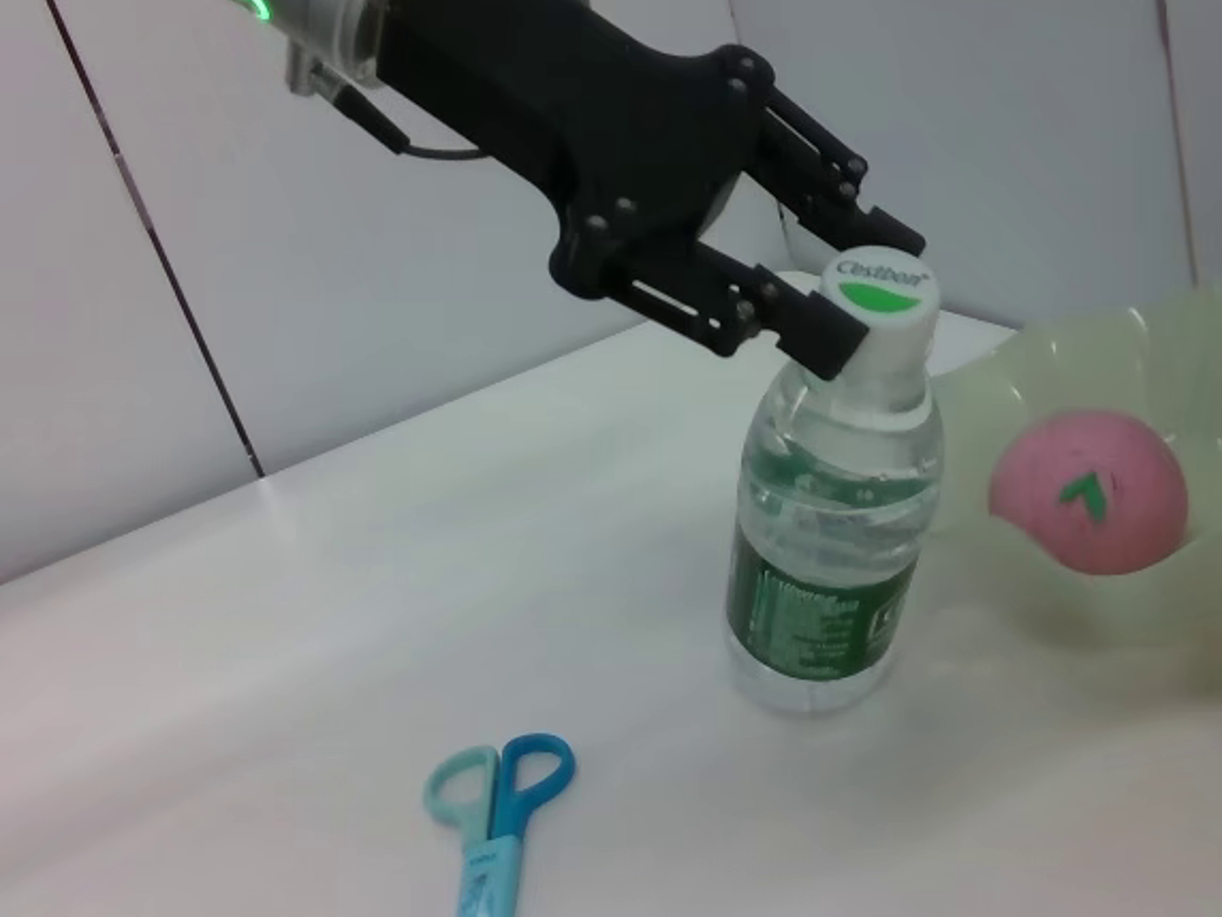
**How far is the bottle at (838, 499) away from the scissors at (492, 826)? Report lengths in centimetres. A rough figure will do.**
17 cm

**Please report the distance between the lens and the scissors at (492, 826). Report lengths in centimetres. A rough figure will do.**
44 cm

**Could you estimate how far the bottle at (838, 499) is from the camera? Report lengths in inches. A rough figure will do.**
15 in

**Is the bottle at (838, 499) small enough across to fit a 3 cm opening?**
Nope

